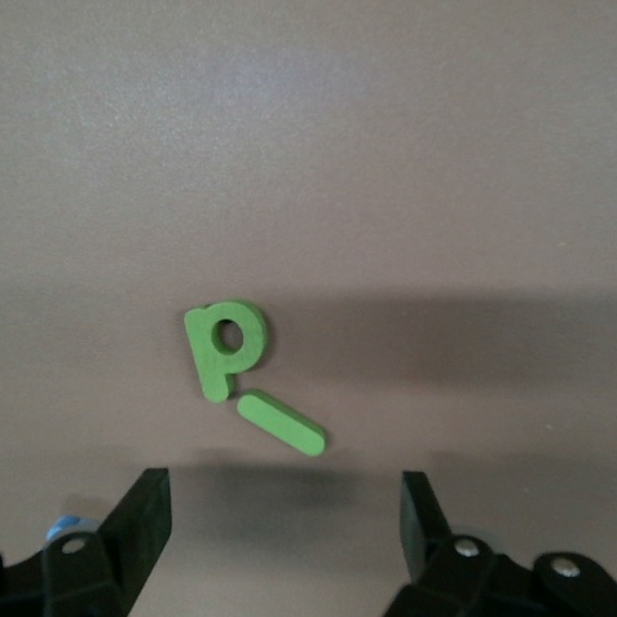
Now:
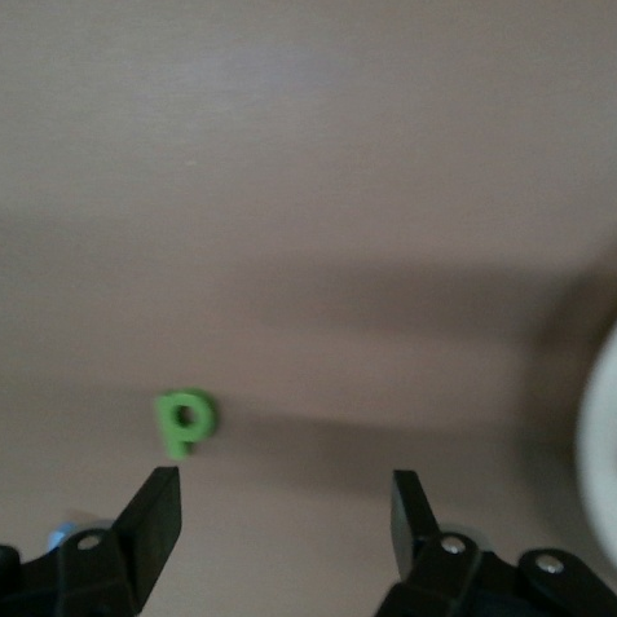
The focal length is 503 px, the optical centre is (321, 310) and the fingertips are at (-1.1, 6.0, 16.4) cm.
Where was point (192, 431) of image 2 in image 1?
[237, 356]
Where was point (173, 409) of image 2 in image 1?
[213, 326]
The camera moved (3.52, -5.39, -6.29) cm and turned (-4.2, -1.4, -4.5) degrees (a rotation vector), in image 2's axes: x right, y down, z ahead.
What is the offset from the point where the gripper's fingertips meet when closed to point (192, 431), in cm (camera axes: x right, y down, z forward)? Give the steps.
Same point in image 1: (237, 356)
Lens distortion: small
With the camera's turn undone = (237, 356) rotated by (4.2, 1.4, 4.5) degrees = (248, 313)
Disparity in y = 313 - 431 = -118 px
Pixels from centre = 313 - 310 = 3 px
Depth = (focal length * move down - pixels from centre * move ahead) / disparity = (503 * (-5.39) - 3 * (-6.29)) / (-118) = (-2711.17 - (-18.87)) / (-118) = -2692.3 / (-118) = 22.8 cm
Right of the camera = (x - centre x) * depth / focal length = (192 - 321) * 22.8 / 503 = -5.8 cm
Down from the camera = (y - centre y) * depth / focal length = (431 - 310) * 22.8 / 503 = 5.5 cm
Offset = (right, down, depth) - fingertips = (-5.8, 5.5, 22.8) - (-1.1, 6.0, 16.4) = (-4.7, -0.5, 6.4) cm
Between the fingers? no
